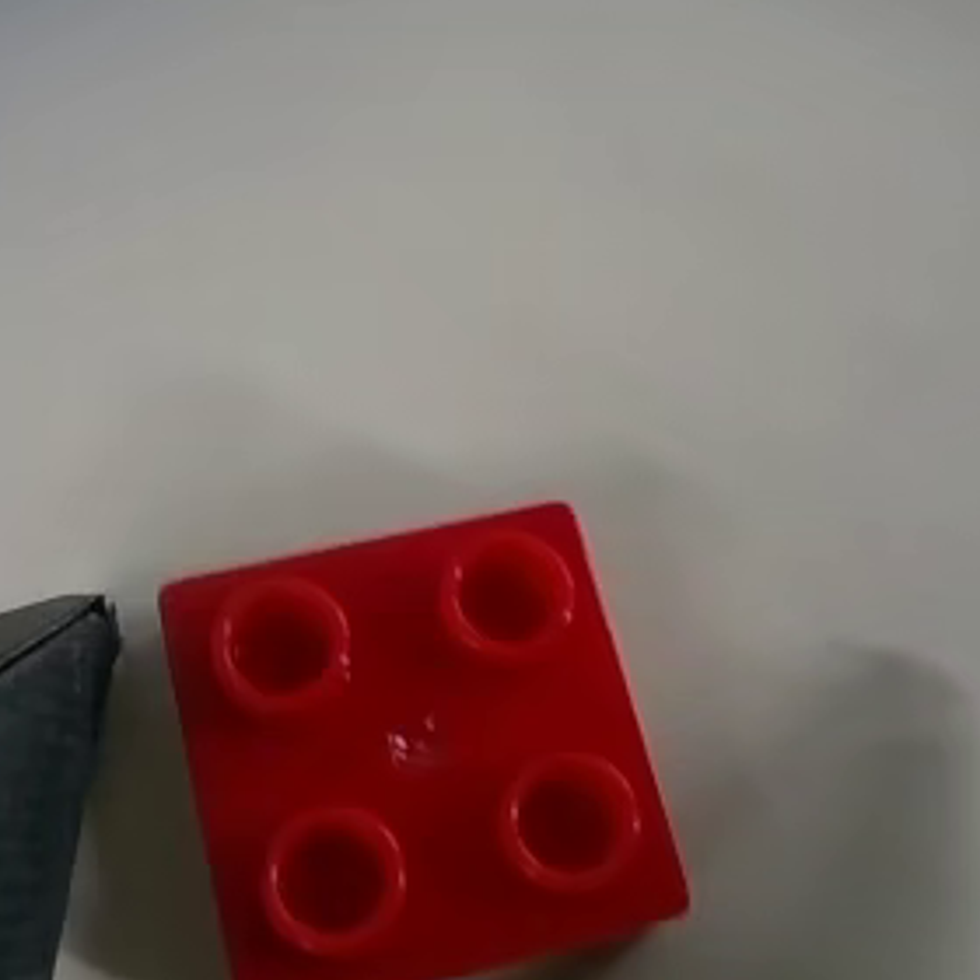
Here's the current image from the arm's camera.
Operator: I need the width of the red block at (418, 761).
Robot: about 32 millimetres
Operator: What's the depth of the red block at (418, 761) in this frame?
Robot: about 99 millimetres
